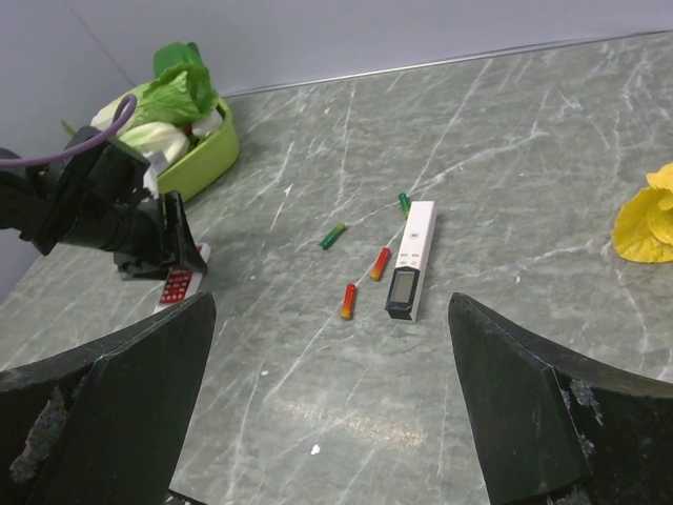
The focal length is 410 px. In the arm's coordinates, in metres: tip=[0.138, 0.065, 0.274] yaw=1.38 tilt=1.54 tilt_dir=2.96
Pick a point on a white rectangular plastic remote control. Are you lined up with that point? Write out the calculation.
White rectangular plastic remote control: pixel (403, 300)
Going straight down, the gripper lands at: (451, 457)
Offset right in the picture ~ -0.024 m
Offset up in the picture ~ 0.146 m
Picture right, in the arm's axes = (cos(yaw), sin(yaw)) = (cos(1.38), sin(1.38)) = (0.190, 0.982)
Picture up, in the arm's axes = (-sin(yaw), cos(yaw)) = (-0.982, 0.190)
Move = offset right * picture right + offset up * picture up = -0.024 * (0.190, 0.982) + 0.146 * (-0.982, 0.190) = (-0.148, 0.004) m
Goal = tip + move = (0.138, 0.065) + (-0.148, 0.004) = (-0.010, 0.069) m
Distance to move = sqrt((-0.148)**2 + 0.004**2) = 0.148 m
Lined up (within 0.02 m)? 0.148 >= 0.02, so no
